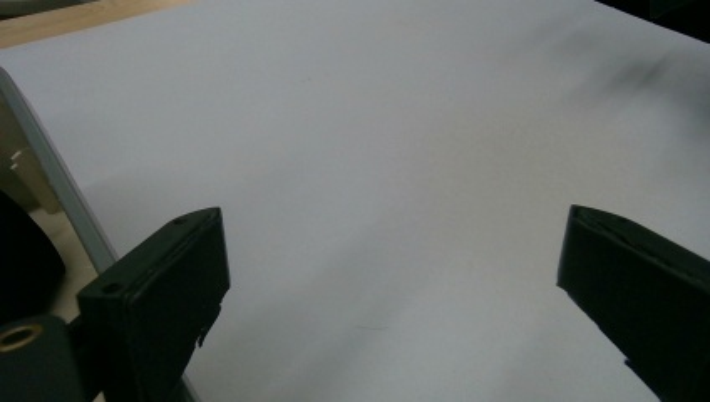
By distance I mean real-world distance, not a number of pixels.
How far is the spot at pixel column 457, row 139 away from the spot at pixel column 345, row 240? ~128 mm
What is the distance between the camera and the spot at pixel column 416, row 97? ~308 mm
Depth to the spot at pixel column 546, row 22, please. ~427 mm
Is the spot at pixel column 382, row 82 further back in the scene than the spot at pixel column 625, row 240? yes
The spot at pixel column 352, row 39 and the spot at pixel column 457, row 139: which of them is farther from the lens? the spot at pixel column 352, row 39
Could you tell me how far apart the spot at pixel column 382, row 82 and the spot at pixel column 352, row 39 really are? ~76 mm
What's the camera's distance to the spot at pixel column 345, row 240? ~214 mm
